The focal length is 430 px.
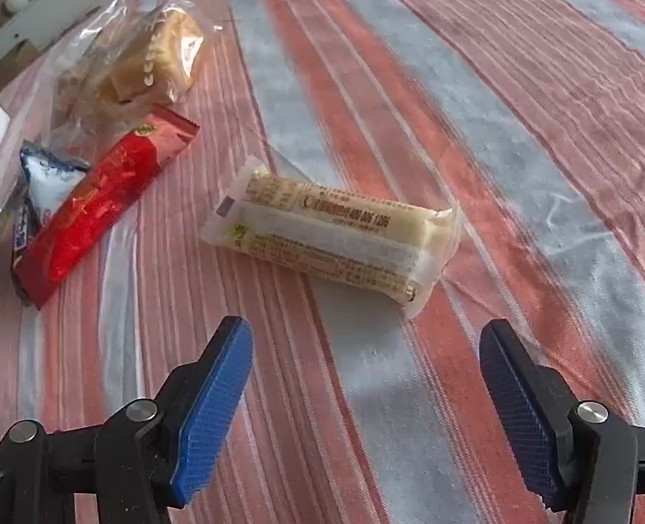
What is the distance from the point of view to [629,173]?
13.2 cm

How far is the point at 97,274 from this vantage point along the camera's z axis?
0.210 m

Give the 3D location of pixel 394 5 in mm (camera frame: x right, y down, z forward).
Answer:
(43, -159, 233)

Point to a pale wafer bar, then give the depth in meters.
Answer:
(333, 233), 0.150 meters

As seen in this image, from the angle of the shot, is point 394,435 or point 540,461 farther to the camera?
point 394,435

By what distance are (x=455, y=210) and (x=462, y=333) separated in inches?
1.85

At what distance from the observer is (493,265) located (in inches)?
5.47

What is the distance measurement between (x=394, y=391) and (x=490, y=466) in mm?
39

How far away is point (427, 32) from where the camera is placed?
0.209m

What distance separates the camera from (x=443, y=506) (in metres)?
0.110

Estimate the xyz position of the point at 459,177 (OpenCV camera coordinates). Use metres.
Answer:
(0.053, -0.032, 0.160)

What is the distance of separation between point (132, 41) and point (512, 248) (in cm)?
25.7

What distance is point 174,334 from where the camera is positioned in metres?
0.175

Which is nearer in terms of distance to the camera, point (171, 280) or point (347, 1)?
point (171, 280)

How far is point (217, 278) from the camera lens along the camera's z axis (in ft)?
0.587

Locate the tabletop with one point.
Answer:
[508, 43]

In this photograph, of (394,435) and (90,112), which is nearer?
(394,435)

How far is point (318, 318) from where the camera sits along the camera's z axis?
0.505 ft

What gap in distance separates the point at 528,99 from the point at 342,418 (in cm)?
15.1
